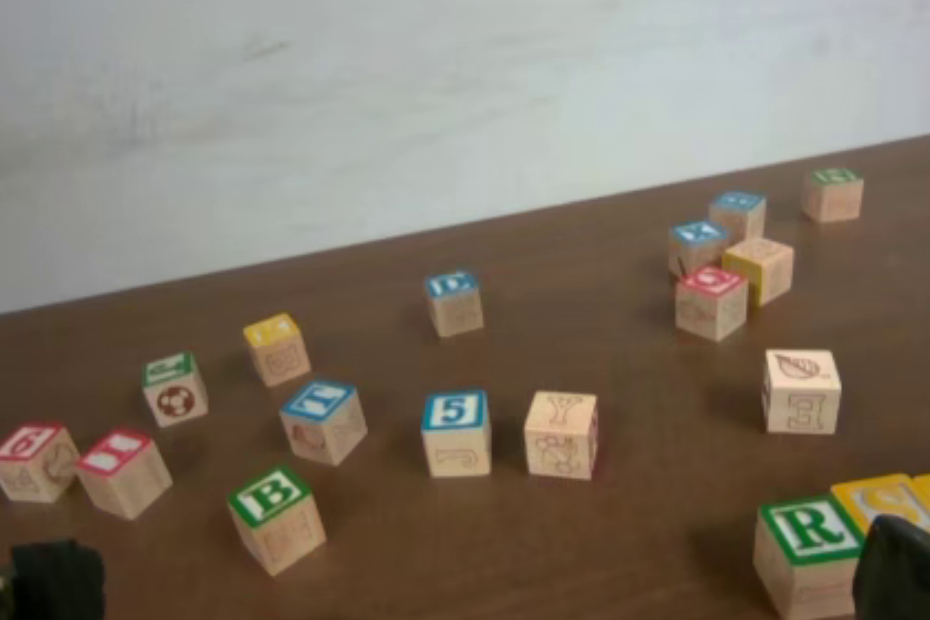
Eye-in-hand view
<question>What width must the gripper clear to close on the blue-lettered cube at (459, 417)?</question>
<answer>0.032 metres</answer>
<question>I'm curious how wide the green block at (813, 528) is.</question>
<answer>0.028 metres</answer>
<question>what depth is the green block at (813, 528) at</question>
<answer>0.263 metres</answer>
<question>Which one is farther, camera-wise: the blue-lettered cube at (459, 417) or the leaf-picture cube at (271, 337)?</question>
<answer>the leaf-picture cube</answer>
